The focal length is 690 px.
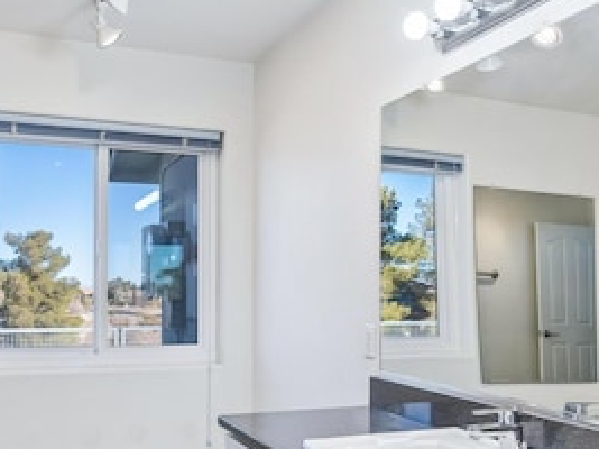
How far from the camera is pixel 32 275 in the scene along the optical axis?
3222mm

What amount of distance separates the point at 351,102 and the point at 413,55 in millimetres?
410

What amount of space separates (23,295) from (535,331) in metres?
2.36

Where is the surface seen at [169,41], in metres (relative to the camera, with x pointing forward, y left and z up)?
(3.32, 0.61, 0.83)

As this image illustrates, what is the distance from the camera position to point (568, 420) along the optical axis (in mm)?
1608

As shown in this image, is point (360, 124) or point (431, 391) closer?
point (431, 391)

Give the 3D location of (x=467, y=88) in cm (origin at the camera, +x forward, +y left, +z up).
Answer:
(205, -47, 38)

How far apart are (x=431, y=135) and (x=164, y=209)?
1.76 meters

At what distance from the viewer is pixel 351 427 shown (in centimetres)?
200

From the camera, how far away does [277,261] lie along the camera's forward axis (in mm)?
3238

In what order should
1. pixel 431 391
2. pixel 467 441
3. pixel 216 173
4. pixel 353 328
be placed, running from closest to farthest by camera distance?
pixel 467 441 < pixel 431 391 < pixel 353 328 < pixel 216 173

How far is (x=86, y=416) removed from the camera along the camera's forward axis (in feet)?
10.3

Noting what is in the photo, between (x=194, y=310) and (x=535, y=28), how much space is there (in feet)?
7.38

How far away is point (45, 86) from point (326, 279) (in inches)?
62.4

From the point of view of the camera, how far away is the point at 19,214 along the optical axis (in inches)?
127

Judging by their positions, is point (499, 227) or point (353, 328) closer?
point (499, 227)

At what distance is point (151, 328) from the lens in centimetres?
343

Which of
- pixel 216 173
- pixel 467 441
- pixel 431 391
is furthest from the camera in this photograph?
pixel 216 173

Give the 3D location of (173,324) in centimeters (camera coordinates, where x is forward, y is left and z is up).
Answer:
(348, 64, -52)

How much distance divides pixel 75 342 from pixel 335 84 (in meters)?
1.72

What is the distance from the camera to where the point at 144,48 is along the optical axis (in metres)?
3.39

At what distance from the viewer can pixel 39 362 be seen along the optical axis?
10.4 feet
